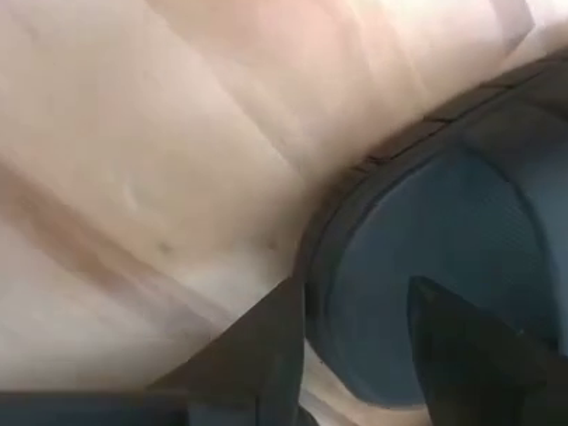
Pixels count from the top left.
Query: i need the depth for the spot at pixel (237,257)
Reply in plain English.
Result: Its depth is about 13.4 centimetres.
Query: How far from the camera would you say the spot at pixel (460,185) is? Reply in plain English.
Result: 12.1 centimetres.
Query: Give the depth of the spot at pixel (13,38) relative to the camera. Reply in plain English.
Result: Looks like 9.9 centimetres.
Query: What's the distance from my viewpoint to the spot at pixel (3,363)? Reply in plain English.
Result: Depth: 11.6 centimetres.
